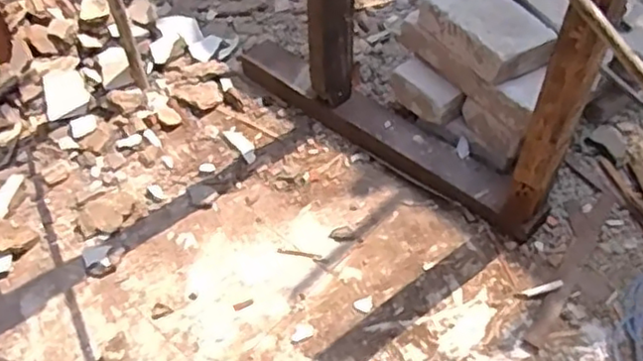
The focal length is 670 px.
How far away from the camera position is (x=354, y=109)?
1.953 metres

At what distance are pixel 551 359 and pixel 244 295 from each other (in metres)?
0.732

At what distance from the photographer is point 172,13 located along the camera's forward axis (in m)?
2.259

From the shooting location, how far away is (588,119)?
6.356ft

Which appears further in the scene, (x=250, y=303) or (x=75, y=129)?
(x=75, y=129)

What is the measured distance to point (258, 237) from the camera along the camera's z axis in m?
1.764

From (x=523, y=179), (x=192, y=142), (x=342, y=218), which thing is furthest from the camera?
(x=192, y=142)

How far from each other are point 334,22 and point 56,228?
0.915 metres

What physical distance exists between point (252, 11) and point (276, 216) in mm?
842

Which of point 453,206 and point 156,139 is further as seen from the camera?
point 156,139

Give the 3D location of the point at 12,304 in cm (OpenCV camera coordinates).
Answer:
(-75.8, 30.5, 164.6)

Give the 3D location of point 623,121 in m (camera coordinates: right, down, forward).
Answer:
(0.873, -0.171, 1.940)

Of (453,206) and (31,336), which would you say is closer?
(31,336)

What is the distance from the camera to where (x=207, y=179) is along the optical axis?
187.6cm

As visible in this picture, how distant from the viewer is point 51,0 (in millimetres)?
2070

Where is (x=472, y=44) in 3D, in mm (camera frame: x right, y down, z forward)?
(382, -344, 1693)

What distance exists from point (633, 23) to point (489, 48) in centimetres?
50.4

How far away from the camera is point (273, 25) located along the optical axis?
2.261m

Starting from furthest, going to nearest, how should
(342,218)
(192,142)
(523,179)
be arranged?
(192,142) → (342,218) → (523,179)

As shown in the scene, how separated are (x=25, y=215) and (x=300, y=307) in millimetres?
798

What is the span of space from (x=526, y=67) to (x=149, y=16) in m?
1.223

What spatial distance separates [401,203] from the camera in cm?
179.9

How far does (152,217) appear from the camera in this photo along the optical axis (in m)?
1.805
